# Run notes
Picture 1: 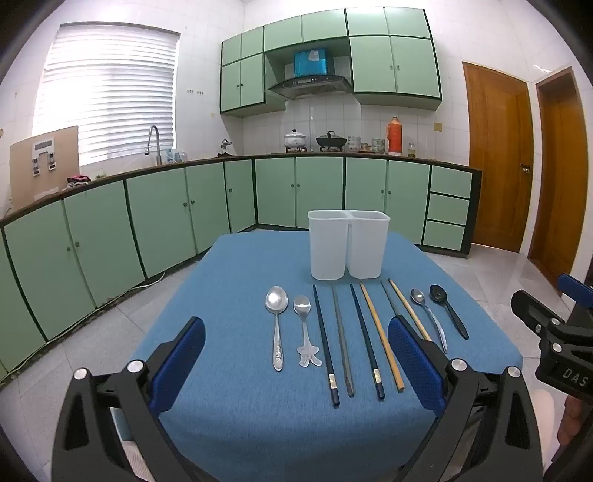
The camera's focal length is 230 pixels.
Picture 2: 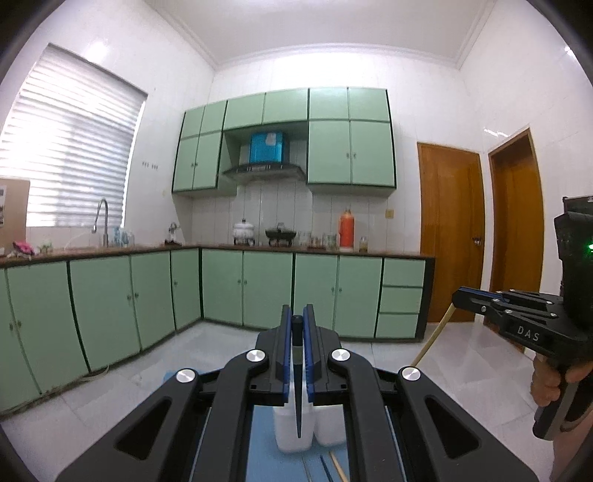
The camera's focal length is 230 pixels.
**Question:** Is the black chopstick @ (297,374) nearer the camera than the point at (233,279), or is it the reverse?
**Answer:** The black chopstick @ (297,374)

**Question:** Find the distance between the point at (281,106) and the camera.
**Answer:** 74.7 inches

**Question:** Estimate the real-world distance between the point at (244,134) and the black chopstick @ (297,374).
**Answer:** 99.1 inches

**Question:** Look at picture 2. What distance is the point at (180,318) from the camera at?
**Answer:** 69.2 inches

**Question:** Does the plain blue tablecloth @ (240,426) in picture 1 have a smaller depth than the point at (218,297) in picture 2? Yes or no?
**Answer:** Yes

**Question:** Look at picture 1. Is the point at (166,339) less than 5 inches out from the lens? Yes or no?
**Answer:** No

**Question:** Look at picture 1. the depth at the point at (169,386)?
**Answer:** 2.6 inches

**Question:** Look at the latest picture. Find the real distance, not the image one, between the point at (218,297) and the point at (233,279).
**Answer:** 9.8 inches

